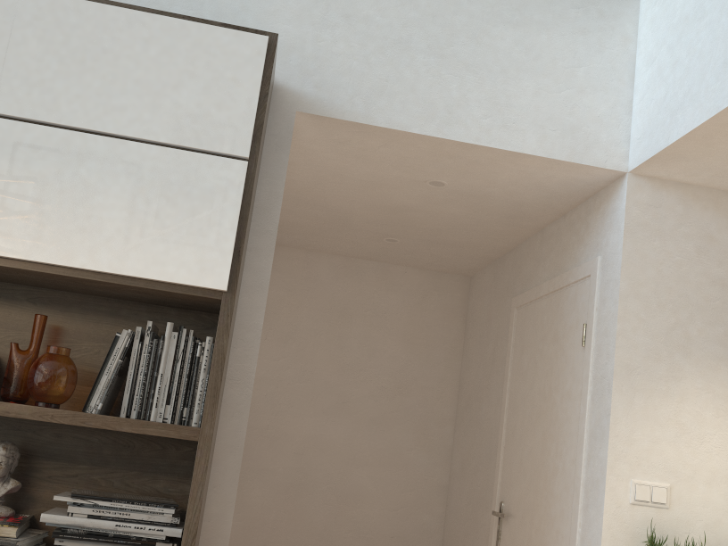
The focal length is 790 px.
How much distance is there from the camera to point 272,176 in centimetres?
264

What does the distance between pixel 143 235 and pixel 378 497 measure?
2.73 m

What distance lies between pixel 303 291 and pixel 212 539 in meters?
2.33

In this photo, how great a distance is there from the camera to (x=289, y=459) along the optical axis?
174 inches

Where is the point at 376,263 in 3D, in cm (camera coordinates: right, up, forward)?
(7, 6, 471)

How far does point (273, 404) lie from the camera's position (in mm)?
4460

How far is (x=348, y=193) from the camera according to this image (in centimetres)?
350

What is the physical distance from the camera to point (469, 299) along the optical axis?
4721 millimetres

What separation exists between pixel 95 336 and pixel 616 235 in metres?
1.82

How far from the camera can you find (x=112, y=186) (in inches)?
87.0

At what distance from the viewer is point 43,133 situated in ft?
7.25

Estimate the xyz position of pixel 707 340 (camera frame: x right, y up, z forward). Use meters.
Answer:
(1.21, -0.24, 2.77)

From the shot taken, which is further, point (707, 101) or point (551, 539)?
point (551, 539)

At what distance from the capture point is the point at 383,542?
440cm

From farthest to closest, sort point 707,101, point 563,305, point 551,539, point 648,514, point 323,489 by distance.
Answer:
1. point 323,489
2. point 563,305
3. point 551,539
4. point 648,514
5. point 707,101

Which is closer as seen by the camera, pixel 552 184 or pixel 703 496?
pixel 703 496

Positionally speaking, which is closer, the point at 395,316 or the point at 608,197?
the point at 608,197

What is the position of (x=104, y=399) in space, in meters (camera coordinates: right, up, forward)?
(-0.72, -0.35, 2.20)

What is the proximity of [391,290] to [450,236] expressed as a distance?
0.82 meters

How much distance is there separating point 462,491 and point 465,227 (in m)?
1.46

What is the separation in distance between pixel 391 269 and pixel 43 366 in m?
2.76

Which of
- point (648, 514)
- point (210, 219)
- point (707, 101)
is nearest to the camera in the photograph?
point (210, 219)

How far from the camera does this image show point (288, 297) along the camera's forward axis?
4.59 m
